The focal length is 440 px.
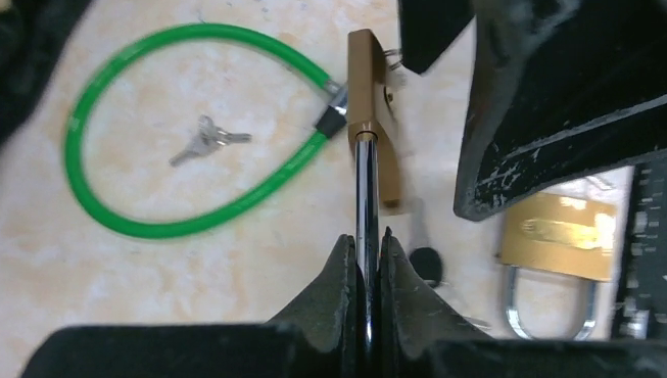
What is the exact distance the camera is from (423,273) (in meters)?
0.289

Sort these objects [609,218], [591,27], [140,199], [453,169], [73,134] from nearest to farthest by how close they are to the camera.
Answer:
[591,27], [609,218], [453,169], [140,199], [73,134]

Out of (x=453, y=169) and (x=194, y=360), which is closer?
(x=194, y=360)

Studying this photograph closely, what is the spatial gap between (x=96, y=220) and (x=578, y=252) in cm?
34.9

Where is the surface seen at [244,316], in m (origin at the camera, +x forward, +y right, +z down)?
(0.318, -0.062, 0.090)

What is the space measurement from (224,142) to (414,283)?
0.934 ft

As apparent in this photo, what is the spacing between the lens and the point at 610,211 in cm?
26.6

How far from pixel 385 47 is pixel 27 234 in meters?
0.327

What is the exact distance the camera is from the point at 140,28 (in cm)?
41.1

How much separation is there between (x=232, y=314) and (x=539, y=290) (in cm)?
21.2

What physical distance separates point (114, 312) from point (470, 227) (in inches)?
10.55

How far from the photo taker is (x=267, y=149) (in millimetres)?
349

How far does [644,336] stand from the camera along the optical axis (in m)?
0.254

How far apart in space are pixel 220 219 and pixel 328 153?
9.3 centimetres

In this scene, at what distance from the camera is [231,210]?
0.329m

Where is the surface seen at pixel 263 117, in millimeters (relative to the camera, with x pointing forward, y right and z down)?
(357, -55, -56)

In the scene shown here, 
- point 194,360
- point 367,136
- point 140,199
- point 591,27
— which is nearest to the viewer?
point 194,360

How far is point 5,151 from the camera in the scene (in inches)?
15.97

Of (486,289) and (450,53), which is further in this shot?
(450,53)

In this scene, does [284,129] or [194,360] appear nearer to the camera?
[194,360]

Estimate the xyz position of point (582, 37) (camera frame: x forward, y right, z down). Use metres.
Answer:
(0.080, 0.048, -0.029)

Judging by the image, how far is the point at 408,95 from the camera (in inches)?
13.15

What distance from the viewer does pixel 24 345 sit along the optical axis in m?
0.350
